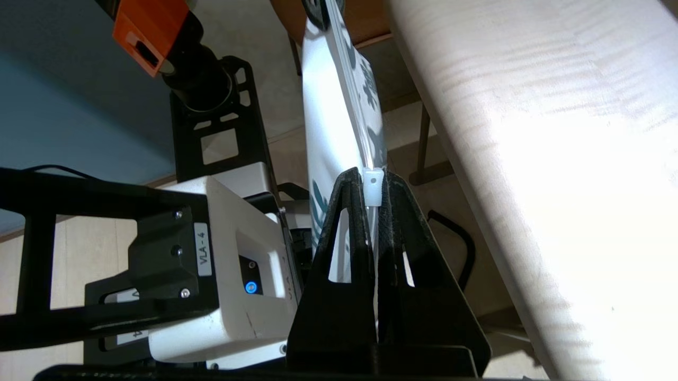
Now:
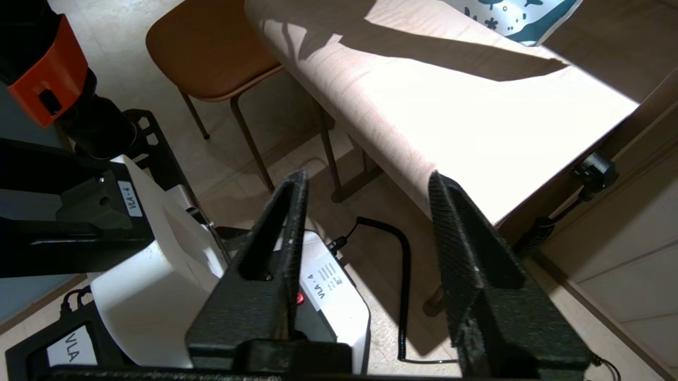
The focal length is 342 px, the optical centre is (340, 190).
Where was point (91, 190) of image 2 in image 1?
[166, 227]
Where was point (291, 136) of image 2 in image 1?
[386, 97]
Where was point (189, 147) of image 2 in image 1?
[281, 79]
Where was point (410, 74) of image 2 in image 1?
[578, 158]
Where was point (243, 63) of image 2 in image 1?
[359, 19]
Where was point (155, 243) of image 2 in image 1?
[218, 312]
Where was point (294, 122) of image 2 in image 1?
[393, 81]
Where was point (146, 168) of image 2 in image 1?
[233, 130]
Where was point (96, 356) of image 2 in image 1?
hidden
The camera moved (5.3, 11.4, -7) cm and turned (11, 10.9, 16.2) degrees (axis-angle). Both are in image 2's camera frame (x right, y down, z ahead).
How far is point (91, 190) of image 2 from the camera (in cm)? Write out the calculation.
Match in image 1: (166, 227)
Lens distortion: small
Corrected for the turn = (166, 227) rotated by (-11, -10.9, -16.2) degrees = (93, 372)
Disparity in y = 372 - 190 = 182 px
Pixels from centre = 372 - 190 = 182 px
Depth = (focal length * move down - pixels from centre * move ahead) / disparity = (342 * 11.4 - 182 * (-7)) / 182 = (3898.8 - (-1274)) / 182 = 5172.8 / 182 = 28.4 cm
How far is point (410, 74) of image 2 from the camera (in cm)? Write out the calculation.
Match in image 1: (578, 158)
Lens distortion: small
Corrected for the turn = (578, 158) rotated by (-11, -10.9, -16.2) degrees = (483, 174)
Disparity in y = 174 - 74 = 100 px
Pixels from centre = 174 - 190 = -16 px
Depth = (focal length * move down - pixels from centre * move ahead) / disparity = (342 * 11.4 - (-16) * (-7)) / 100 = (3898.8 - 112) / 100 = 3786.8 / 100 = 37.9 cm
